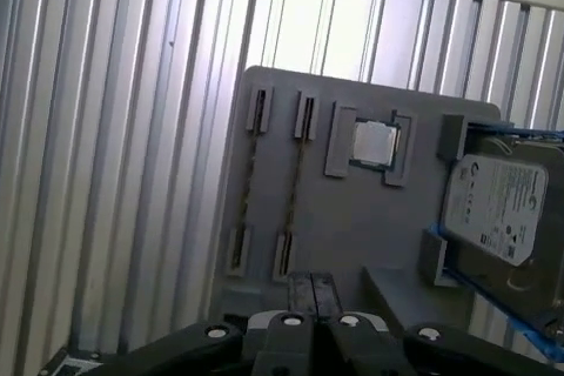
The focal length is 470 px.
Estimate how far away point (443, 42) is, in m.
0.368
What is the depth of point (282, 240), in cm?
35.4
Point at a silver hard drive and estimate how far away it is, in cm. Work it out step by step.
Location: (512, 208)
Edges: (512, 316), (540, 140)
Size in the image = sqrt((540 - 512)**2 + (316 - 140)**2) = 178 px
Physical size ~ 10.0 cm
Depth = focal length * physical size / size in the image = 470 * 10.0 / 178 = 26.4 cm
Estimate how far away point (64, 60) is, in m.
0.360
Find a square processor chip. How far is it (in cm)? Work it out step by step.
Location: (376, 141)
Edges: (370, 166), (377, 122)
Size in the image = sqrt((377 - 370)**2 + (166 - 122)**2) = 45 px
Physical size ~ 3.4 cm
Depth = focal length * physical size / size in the image = 470 * 3.4 / 45 = 35.5 cm
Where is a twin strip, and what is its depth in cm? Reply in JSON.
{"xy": [293, 201], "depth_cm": 36.1}
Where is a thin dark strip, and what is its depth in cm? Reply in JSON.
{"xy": [249, 182], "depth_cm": 36.1}
